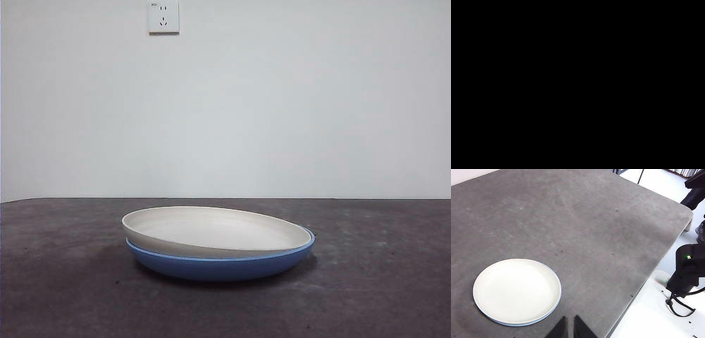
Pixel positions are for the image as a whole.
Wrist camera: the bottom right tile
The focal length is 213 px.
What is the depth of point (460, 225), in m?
0.676
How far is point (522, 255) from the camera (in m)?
0.628
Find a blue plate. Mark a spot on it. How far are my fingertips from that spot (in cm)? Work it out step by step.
Where the fingertips would meet: pixel (572, 322), depth ≈ 12.3 cm
Blue plate: pixel (556, 302), depth ≈ 52.6 cm
Ahead = object depth − fingertip depth = 52.6 − 12.3 = 40.3 cm
Right of the fingertips ≈ -3.6 cm
Down from the fingertips ≈ 4.8 cm
Total distance = √(ahead² + right² + down²) = √(40.3² + (-3.6)² + 4.8²) = 40.7 cm
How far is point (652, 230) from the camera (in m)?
0.795
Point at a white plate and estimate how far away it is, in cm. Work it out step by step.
Position in the image: (516, 291)
Edge pixels: (472, 292), (561, 292)
Apparent span = 561 − 472 = 89 px
Actual span ≈ 21.4 cm
Depth = focal length × actual span / apparent span = 213 × 21.4 / 89 = 51.2 cm
